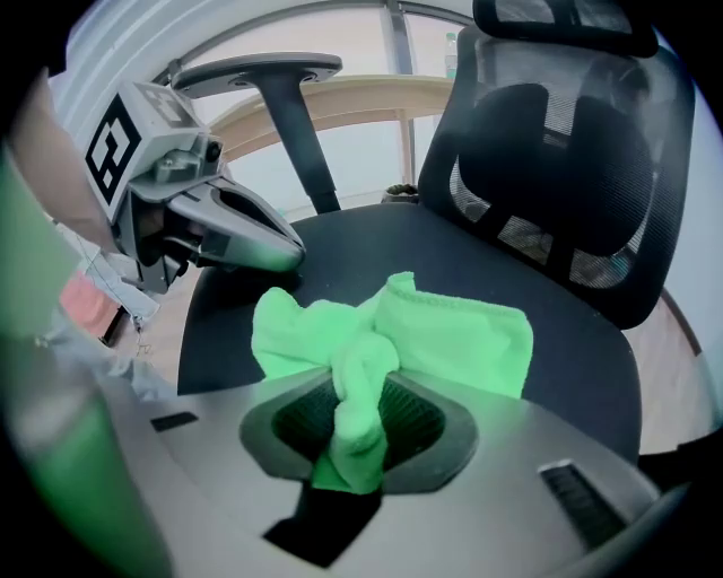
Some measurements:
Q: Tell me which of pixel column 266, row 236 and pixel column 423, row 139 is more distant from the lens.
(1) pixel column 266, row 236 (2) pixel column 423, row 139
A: 2
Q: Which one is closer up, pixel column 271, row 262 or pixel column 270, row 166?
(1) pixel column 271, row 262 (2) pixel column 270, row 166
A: 1
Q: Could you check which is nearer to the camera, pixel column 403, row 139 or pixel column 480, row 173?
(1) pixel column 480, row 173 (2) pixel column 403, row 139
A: 1
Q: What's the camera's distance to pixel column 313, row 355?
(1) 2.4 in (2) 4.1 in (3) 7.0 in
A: 2
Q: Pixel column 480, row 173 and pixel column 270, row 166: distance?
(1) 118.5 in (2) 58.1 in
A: 2
